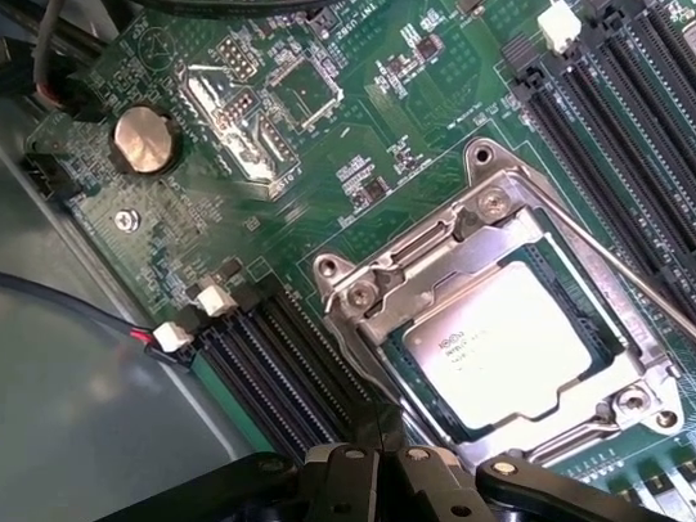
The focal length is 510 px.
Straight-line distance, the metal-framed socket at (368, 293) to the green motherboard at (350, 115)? Approximately 0.053 m.
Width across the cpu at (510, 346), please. Approximately 0.043 m.
